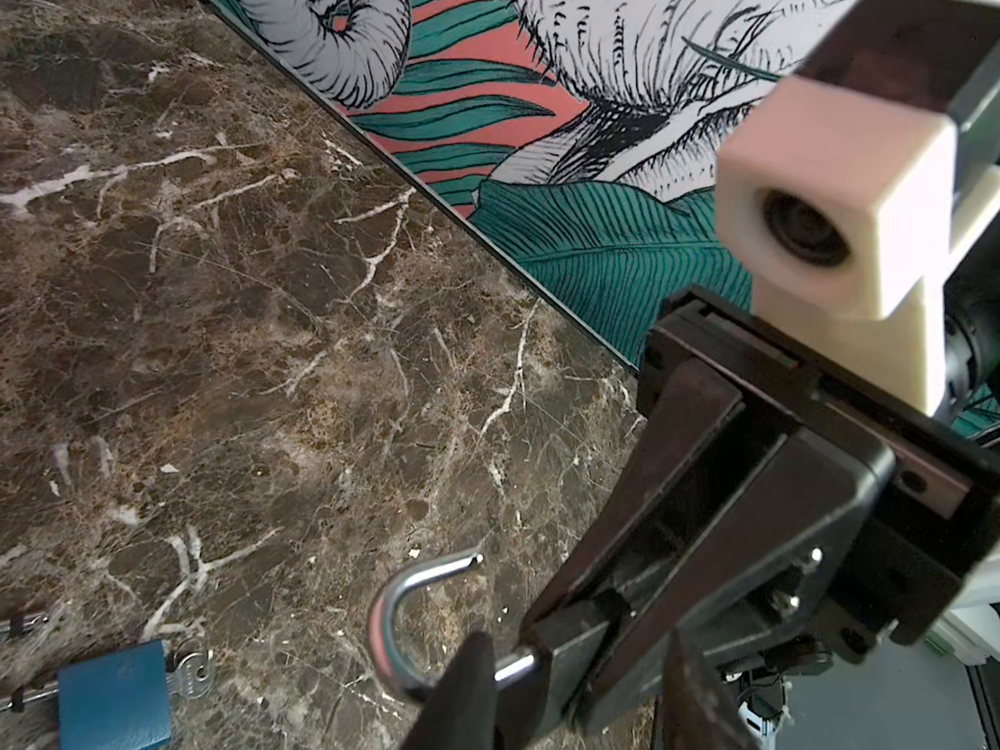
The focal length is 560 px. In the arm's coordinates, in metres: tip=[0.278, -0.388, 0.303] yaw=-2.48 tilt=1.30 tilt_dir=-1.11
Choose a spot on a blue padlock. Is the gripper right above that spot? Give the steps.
Blue padlock: pixel (115, 723)
Spot straight below the gripper: (507, 692)
Error right in the image ≈ -0.059 m
Error up in the image ≈ 0.033 m (measured in the arm's xy plane; from this camera angle, the point appears below the landing spot)
Image right, in the arm's axes = (cos(yaw), sin(yaw)) = (cos(-2.48), sin(-2.48)) = (-0.789, -0.614)
Image up, in the arm's axes = (-sin(yaw), cos(yaw)) = (0.614, -0.789)
Move = error right * image right + error up * image up = -0.059 * (-0.789, -0.614) + 0.033 * (0.614, -0.789) = (0.067, 0.010) m
New position = tip + move = (0.278, -0.388) + (0.067, 0.010) = (0.345, -0.378) m
Distance to move = sqrt(0.067^2 + 0.010^2) = 0.068 m
Lined up (within 0.02 m)? 0.068 >= 0.02, so no
